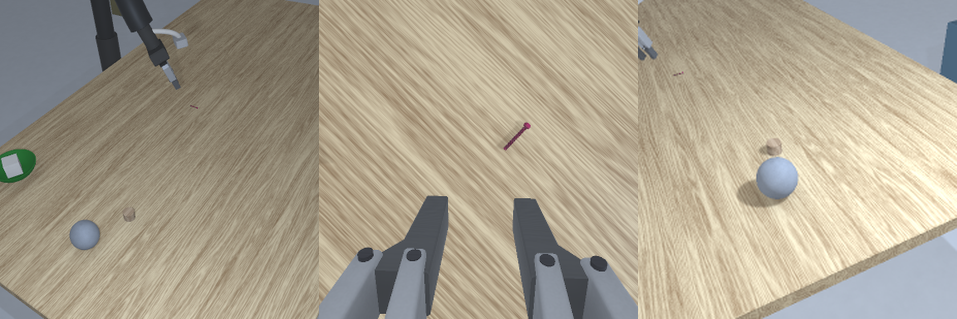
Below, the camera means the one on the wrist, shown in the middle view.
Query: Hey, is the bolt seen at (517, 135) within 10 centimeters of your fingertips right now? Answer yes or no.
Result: Yes
